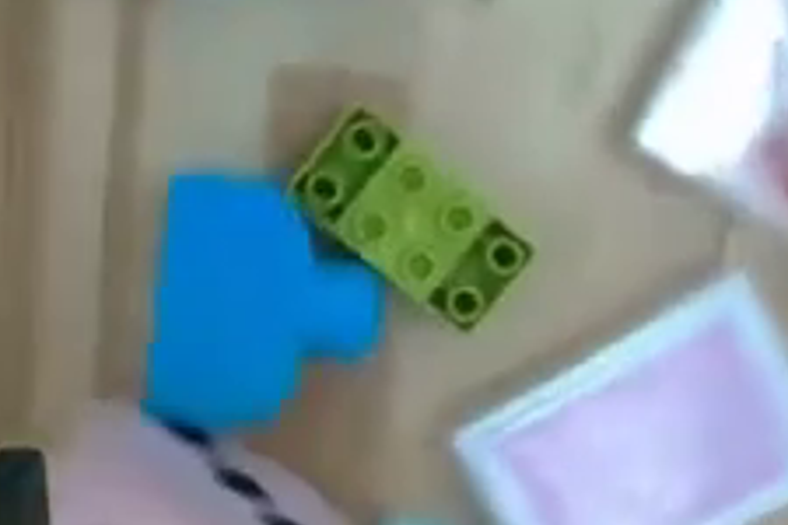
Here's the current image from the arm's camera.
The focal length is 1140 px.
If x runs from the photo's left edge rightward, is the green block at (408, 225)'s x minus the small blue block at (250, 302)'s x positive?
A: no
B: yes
B
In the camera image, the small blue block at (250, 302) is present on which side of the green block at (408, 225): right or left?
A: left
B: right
A
